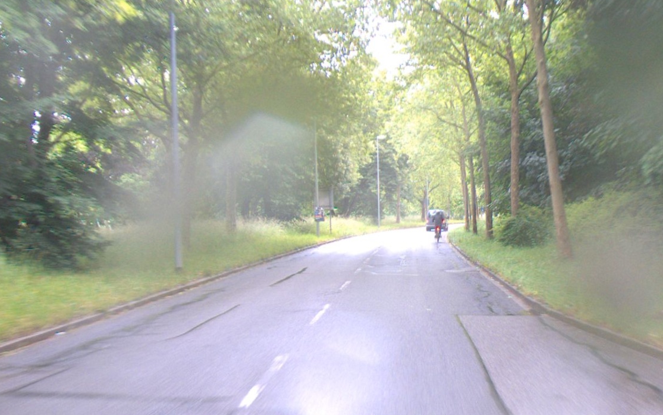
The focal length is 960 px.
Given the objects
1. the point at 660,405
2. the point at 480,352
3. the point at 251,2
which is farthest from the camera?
the point at 251,2

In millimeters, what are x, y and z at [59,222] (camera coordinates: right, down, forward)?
(-6404, 352, 23552)

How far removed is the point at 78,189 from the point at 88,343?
11843 millimetres

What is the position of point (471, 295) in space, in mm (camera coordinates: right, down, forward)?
(2811, 1681, 19185)

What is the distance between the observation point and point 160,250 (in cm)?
3154

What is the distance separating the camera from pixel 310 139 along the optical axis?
64792 millimetres

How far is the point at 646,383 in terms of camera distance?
29.3 ft

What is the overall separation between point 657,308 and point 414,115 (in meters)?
54.0

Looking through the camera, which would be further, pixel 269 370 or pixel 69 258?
pixel 69 258

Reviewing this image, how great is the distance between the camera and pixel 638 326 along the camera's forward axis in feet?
36.8

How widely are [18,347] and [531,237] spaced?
22159 millimetres

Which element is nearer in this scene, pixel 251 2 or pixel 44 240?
pixel 44 240

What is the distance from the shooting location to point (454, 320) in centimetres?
1465

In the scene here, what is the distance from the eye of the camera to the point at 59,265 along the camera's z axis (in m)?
23.2

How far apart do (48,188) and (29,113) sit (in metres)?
2.42

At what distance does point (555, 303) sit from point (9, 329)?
783 centimetres

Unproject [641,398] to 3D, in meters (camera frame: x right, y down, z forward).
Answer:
(2.70, 1.59, 8.14)

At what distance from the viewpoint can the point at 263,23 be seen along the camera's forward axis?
105ft

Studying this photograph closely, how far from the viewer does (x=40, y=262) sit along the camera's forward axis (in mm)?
23166

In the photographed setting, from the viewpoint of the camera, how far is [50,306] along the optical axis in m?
15.3

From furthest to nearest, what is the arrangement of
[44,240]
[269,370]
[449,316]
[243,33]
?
[243,33] → [44,240] → [449,316] → [269,370]

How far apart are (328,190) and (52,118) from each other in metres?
44.8

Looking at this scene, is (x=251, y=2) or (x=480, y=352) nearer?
(x=480, y=352)
